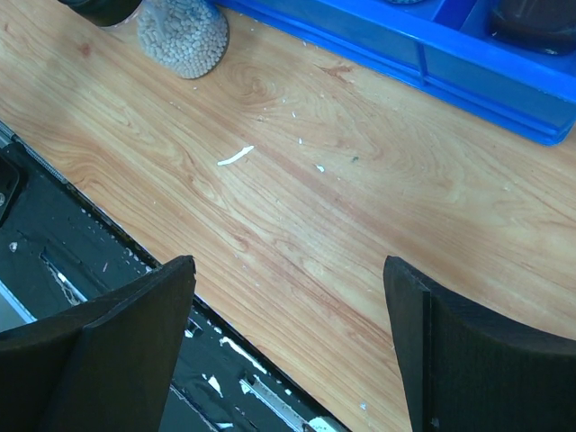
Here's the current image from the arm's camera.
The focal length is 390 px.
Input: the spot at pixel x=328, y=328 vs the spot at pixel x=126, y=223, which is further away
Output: The farther one is the spot at pixel x=126, y=223.
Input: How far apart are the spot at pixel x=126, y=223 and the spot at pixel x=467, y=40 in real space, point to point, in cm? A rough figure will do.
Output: Straight line: 30 centimeters.
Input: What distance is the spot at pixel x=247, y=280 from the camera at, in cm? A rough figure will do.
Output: Around 29 centimeters.
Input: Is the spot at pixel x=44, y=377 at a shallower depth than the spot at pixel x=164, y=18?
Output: yes
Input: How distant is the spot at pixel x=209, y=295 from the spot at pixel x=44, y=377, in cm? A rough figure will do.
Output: Best guess: 25 centimeters.
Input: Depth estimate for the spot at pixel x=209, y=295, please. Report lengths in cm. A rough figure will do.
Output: Looks like 31 centimeters.
